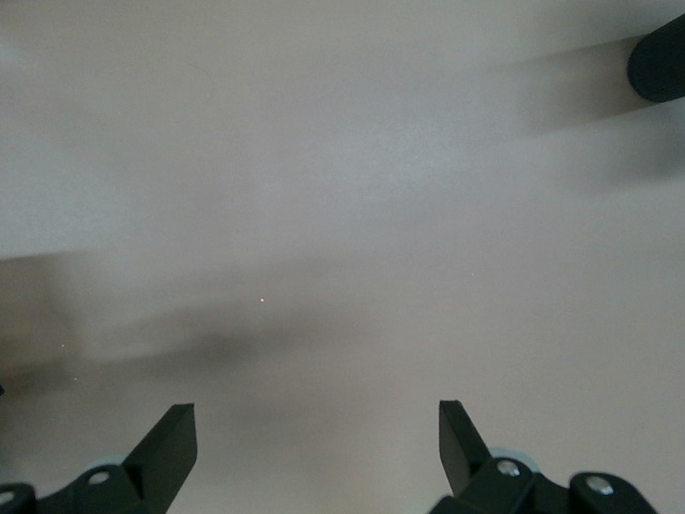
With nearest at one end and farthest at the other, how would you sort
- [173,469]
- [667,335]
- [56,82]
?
[173,469] < [56,82] < [667,335]

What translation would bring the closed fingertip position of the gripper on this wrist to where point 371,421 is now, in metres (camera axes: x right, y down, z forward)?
(0.052, 0.192, 0.475)

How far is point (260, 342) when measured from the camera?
0.62 m

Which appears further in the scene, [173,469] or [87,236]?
[87,236]

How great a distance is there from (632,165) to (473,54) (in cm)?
27.6

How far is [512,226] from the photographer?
598mm

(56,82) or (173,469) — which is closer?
(173,469)

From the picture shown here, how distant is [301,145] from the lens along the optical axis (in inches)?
22.98

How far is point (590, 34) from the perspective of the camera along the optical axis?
0.56 m

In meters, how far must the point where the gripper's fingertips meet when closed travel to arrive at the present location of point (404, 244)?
0.46

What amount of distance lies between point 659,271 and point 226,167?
65.1 centimetres

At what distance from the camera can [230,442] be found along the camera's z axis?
2.111ft

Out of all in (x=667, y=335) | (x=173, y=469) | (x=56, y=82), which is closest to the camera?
(x=173, y=469)

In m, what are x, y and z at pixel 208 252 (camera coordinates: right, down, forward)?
(-0.200, -0.010, 0.604)

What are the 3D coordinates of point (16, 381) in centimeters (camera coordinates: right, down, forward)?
(-50.4, 18.9, 62.9)

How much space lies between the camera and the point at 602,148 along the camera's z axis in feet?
1.91

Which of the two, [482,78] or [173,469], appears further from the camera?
[482,78]

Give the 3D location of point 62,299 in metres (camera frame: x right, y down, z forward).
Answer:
(-0.421, 0.061, 0.612)

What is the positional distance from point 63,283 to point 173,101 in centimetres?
31.4

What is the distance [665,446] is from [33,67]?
1.09 m

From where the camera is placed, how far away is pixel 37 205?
1.945 ft

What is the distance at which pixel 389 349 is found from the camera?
62.3 cm

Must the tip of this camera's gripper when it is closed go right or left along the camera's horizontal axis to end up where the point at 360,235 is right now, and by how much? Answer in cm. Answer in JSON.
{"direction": "right", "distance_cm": 3.2}

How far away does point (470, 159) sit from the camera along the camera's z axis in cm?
58.5

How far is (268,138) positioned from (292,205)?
3.89 inches

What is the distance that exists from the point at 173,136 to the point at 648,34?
2.156ft

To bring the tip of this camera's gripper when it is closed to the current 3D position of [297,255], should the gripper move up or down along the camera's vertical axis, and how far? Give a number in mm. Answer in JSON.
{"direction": "up", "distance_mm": 65}
